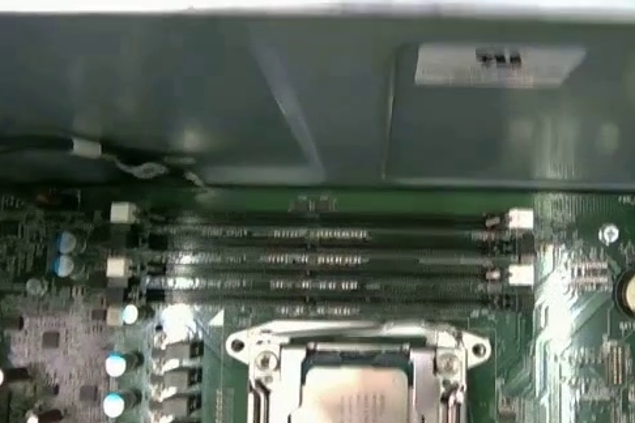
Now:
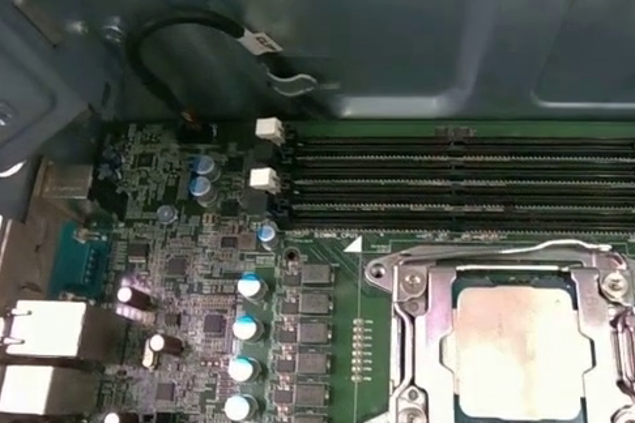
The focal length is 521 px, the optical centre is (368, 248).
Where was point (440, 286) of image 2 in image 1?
[291, 364]
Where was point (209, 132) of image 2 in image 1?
[73, 200]
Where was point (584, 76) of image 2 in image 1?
[430, 169]
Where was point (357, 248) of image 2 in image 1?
[219, 321]
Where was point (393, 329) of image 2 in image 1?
[250, 401]
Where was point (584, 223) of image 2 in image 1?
[430, 301]
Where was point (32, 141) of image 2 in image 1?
out of view
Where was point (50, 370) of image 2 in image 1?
out of view
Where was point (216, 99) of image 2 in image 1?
[71, 176]
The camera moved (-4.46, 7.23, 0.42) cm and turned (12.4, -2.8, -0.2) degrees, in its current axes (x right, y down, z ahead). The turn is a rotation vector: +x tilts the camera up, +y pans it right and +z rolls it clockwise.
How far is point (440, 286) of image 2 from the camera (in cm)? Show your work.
In image 1: (291, 364)
Lens distortion: small
With the camera's turn undone = (291, 364) rotated by (-12.4, 2.8, 0.2) degrees = (311, 489)
Shift in y = 489 - 286 = 203 px
Pixels from centre = 489 - 248 = 241 px
Depth = (focal length × move down - pixels from centre × move ahead) / shift = (521 × 7.23 - 241 × 0.42) / 203 = (3766.83 - 101.22) / 203 = 3665.61 / 203 = 18.1 cm
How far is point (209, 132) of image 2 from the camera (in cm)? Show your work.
In image 1: (73, 200)
Lens distortion: small
With the camera's turn undone = (73, 200) rotated by (-12.4, 2.8, 0.2) degrees = (105, 312)
Shift in y = 312 - 132 = 180 px
Pixels from centre = 312 - 248 = 64 px
Depth = (focal length × move down - pixels from centre × move ahead) / shift = (521 × 7.23 - 64 × 0.42) / 180 = (3766.83 - 26.88) / 180 = 3739.95 / 180 = 20.8 cm
